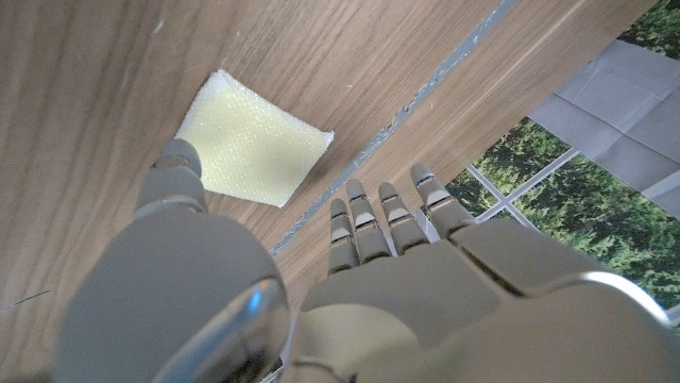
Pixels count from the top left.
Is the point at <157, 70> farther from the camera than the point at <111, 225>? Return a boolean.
false
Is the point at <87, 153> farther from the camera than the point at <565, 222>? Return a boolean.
false
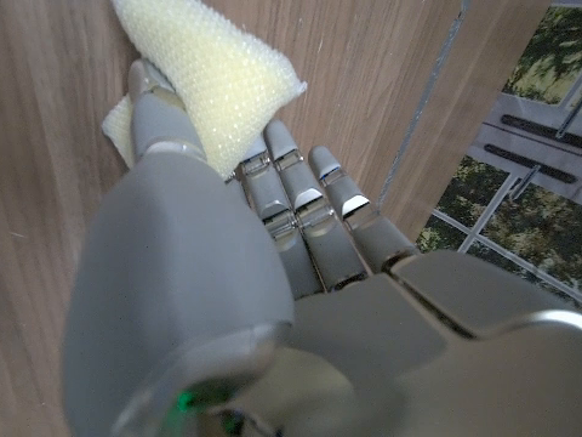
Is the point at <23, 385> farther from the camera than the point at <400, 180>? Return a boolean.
false
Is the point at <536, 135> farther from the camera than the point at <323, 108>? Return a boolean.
true
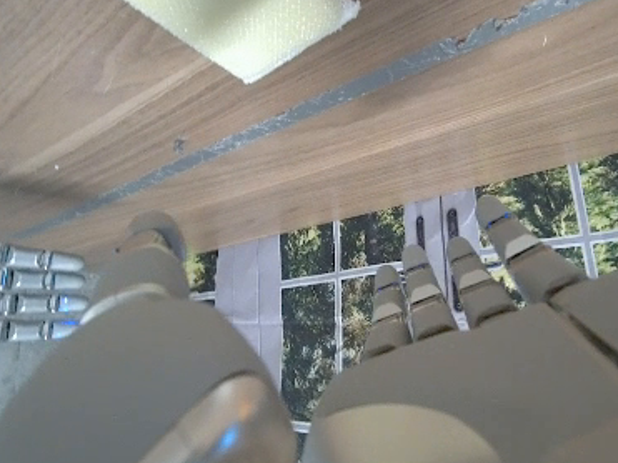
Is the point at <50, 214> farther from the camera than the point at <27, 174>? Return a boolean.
true
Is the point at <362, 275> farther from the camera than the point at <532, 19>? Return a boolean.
true
